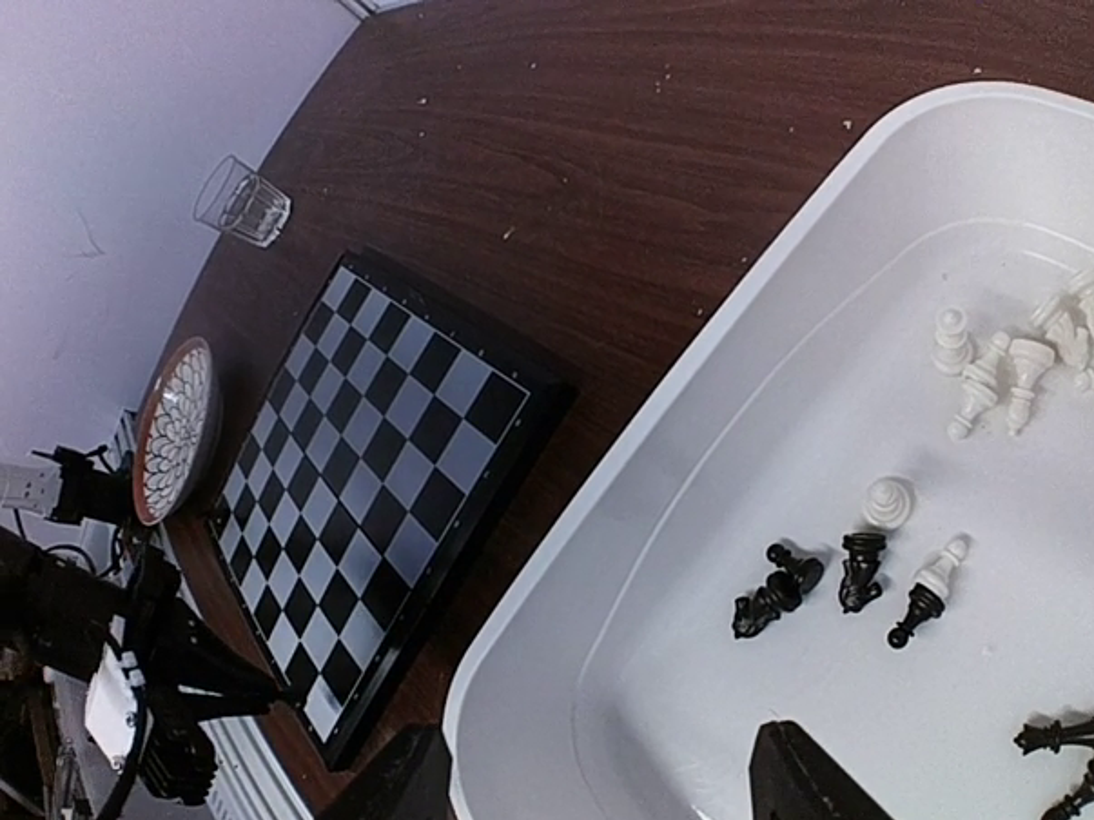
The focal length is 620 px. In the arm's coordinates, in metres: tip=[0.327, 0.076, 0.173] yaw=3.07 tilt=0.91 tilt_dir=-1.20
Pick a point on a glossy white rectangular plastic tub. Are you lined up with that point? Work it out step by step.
Glossy white rectangular plastic tub: at (606, 708)
Where the gripper would land if it went straight down: (794, 694)
Error right in the picture ≈ -0.083 m
Error up in the picture ≈ -0.003 m
Picture right, in the arm's axes = (cos(yaw), sin(yaw)) = (cos(3.07), sin(3.07)) = (-0.997, 0.072)
Picture up, in the arm's axes = (-sin(yaw), cos(yaw)) = (-0.072, -0.997)
Move = error right × picture right + error up × picture up = -0.083 × (-0.997, 0.072) + (-0.003) × (-0.072, -0.997) = (0.083, -0.003) m
New position = tip + move = (0.327, 0.076) + (0.083, -0.003) = (0.410, 0.073) m
Length of the move = √(0.083² + (-0.003)²) = 0.083 m
Lined up (within 0.02 m)? 0.083 ≥ 0.02, so no
